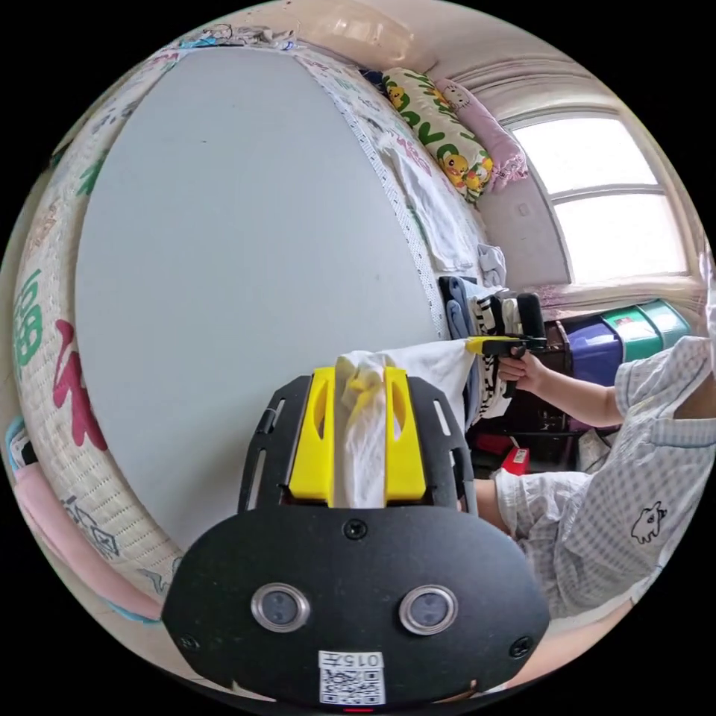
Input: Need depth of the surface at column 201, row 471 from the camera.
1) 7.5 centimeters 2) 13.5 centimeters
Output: 2
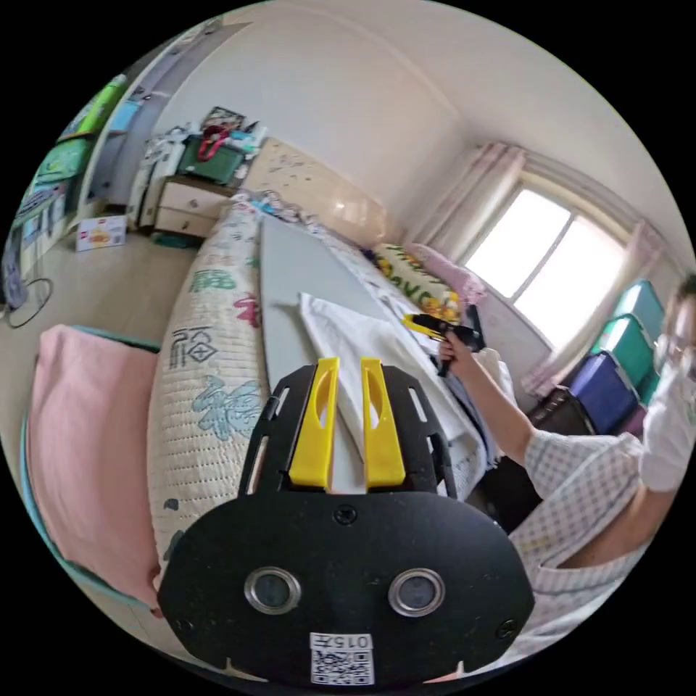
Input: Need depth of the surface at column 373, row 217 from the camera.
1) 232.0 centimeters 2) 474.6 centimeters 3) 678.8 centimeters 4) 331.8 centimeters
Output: 1
